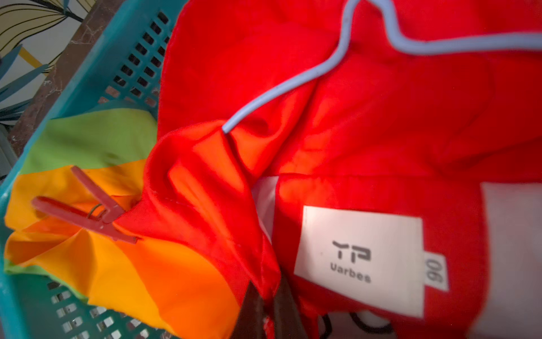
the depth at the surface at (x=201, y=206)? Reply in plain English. It's 9cm away.
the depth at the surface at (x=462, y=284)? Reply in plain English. It's 6cm away.
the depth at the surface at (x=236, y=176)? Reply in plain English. It's 9cm away.
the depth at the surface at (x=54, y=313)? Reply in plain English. It's 12cm away.
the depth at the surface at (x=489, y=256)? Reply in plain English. It's 6cm away.
